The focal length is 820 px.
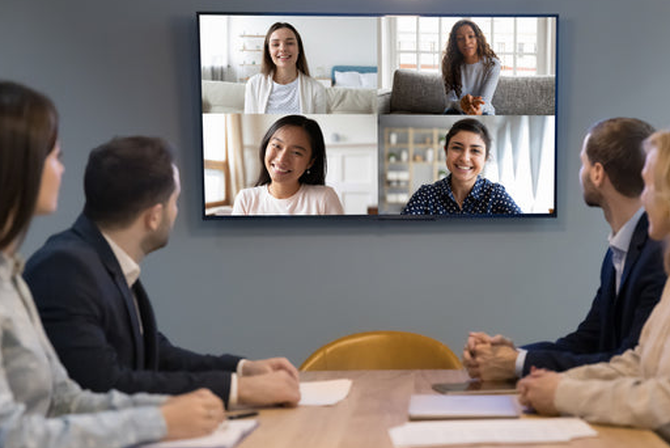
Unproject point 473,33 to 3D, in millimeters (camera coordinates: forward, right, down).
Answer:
(4175, 703, -969)

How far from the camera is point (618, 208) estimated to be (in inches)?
106

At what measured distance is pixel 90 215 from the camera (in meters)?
2.33

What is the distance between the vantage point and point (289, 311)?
4.35 meters

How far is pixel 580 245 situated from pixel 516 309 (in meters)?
0.48

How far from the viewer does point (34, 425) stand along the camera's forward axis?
149 cm

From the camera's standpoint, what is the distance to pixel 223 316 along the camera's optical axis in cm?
434

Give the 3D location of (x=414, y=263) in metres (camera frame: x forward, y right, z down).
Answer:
(4.31, 0.42, 0.21)

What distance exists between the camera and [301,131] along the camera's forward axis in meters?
4.19

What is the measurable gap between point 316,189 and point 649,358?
2.43 meters

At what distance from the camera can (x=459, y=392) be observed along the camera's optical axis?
88.5 inches

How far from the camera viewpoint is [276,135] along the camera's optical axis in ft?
13.7

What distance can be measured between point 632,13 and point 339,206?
1.82 metres

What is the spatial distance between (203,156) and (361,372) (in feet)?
6.49

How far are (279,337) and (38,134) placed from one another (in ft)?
9.49

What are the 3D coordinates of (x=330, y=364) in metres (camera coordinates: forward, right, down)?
(3.08, -0.02, 0.53)

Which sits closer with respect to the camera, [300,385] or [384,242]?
[300,385]

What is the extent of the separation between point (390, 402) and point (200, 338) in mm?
2388

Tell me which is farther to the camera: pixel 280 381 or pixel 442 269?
pixel 442 269

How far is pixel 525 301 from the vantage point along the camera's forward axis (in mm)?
4315
